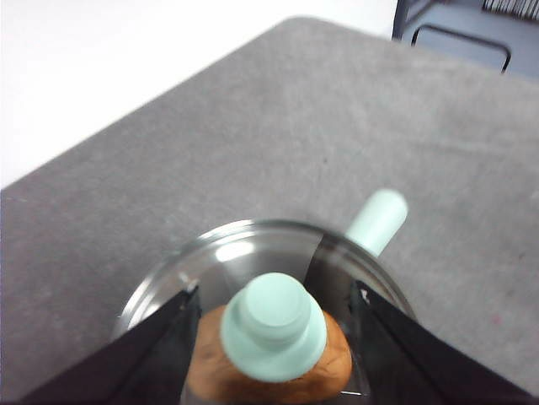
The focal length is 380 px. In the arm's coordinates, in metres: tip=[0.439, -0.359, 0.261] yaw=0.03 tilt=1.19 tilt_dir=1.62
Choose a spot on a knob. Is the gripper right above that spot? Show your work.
Knob: at (274, 325)
Going straight down, the gripper lands at: (285, 383)
Offset right in the picture ≈ -0.004 m
Offset up in the picture ≈ 0.014 m
Picture right, in the arm's axes = (cos(yaw), sin(yaw)) = (cos(0.03), sin(0.03)) = (1.000, 0.030)
Picture up, in the arm's axes = (-sin(yaw), cos(yaw)) = (-0.030, 1.000)
Move = offset right × picture right + offset up × picture up = -0.004 × (1.000, 0.030) + 0.014 × (-0.030, 1.000) = (-0.004, 0.014) m
Goal = tip + move = (0.439, -0.359) + (-0.004, 0.014) = (0.435, -0.345) m
Length of the move = √((-0.004)² + 0.014²) = 0.015 m
Lined up (within 0.02 m)? 0.015 < 0.02, so yes
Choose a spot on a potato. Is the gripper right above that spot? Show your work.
Potato: at (332, 365)
Going straight down, the gripper lands at: (285, 383)
Offset right in the picture ≈ 0.023 m
Offset up in the picture ≈ 0.016 m
Picture right, in the arm's axes = (cos(yaw), sin(yaw)) = (cos(0.03), sin(0.03)) = (1.000, 0.030)
Picture up, in the arm's axes = (-sin(yaw), cos(yaw)) = (-0.030, 1.000)
Move = offset right × picture right + offset up × picture up = 0.023 × (1.000, 0.030) + 0.016 × (-0.030, 1.000) = (0.023, 0.017) m
Goal = tip + move = (0.439, -0.359) + (0.023, 0.017) = (0.462, -0.342) m
Length of the move = √(0.023² + 0.017²) = 0.029 m
Lined up (within 0.02 m)? 0.029 ≥ 0.02, so no
